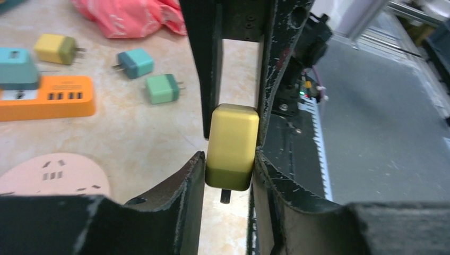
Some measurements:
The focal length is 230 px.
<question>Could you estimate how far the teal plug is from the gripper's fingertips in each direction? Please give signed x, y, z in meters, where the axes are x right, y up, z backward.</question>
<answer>(-0.240, 0.087, -0.107)</answer>
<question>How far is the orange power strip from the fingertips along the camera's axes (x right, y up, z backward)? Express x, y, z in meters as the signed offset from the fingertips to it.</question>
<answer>(-0.232, 0.059, -0.138)</answer>
